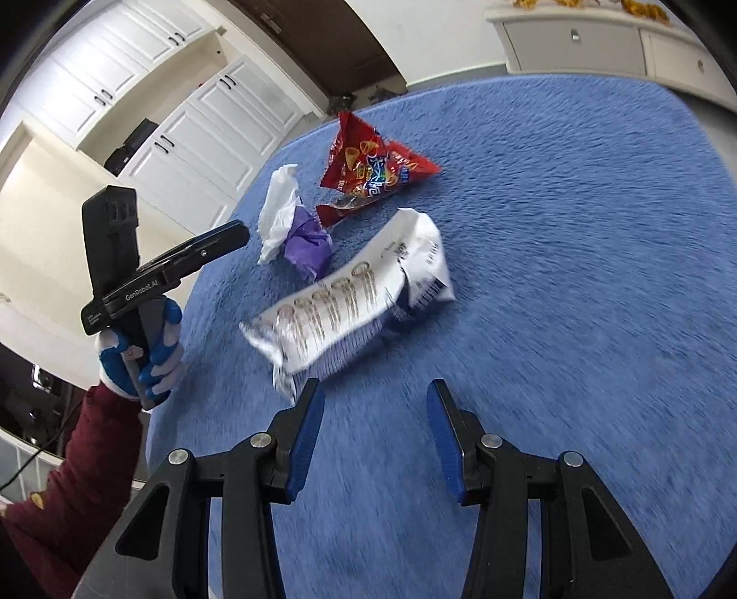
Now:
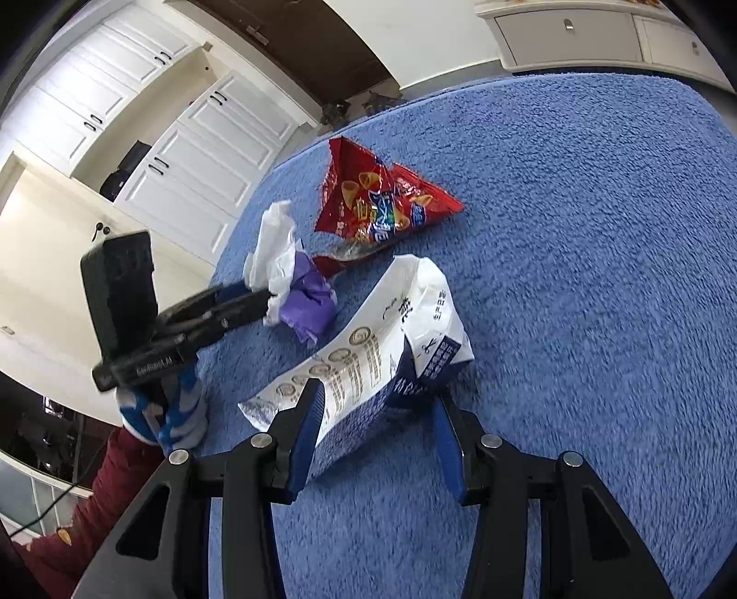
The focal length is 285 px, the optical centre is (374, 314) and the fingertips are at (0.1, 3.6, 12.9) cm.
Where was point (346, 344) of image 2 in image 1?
[348, 274]
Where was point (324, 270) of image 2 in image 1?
[324, 217]
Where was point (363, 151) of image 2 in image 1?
[365, 124]
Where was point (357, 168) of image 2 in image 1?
[359, 138]
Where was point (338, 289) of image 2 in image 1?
[334, 235]
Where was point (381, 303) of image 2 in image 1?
[381, 245]
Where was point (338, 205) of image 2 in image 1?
[341, 166]
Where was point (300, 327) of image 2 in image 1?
[301, 264]
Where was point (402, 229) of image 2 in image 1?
[391, 185]
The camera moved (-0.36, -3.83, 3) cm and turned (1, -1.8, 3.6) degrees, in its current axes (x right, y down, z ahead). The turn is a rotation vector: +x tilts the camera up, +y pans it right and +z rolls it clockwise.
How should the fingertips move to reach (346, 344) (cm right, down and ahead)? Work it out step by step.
Same point in image 1: (348, 274)
Lens distortion: small
With the camera's turn undone = (348, 274) rotated by (-1, 1.8, -3.6) degrees = (355, 281)
Disparity in y = 281 - 344 = -63 px
Pixels from centre = 281 - 314 = -33 px
Depth = (focal length × move down - pixels from centre × move ahead) / disparity = (285 × (-3.83) - (-33) × 3) / (-63) = (-1091.55 - (-99)) / (-63) = -992.55 / (-63) = 15.8 cm
Right of the camera = (x - centre x) × depth / focal length = (346 - 374) × 15.8 / 285 = -1.6 cm
Down from the camera = (y - centre y) × depth / focal length = (344 - 314) × 15.8 / 285 = 1.7 cm
From the fingertips = (right, down, depth) - fingertips = (-1.6, 1.7, 15.8) - (0.1, 3.6, 12.9) = (-1.7, -1.9, 2.9) cm
Is that point where the fingertips would close? no
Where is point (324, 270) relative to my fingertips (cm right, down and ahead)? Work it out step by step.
Same point in image 1: (324, 217)
Lens distortion: too large to triangulate
Depth by eye ≈ 17.9 cm
Right of the camera = (x - centre x) × depth / focal length = (324 - 374) × 17.9 / 285 = -3.1 cm
Down from the camera = (y - centre y) × depth / focal length = (270 - 314) × 17.9 / 285 = -2.8 cm
From the fingertips = (right, down, depth) - fingertips = (-3.1, -2.8, 17.9) - (0.1, 3.6, 12.9) = (-3.2, -6.4, 5.0) cm
Is that point where the fingertips would close? no
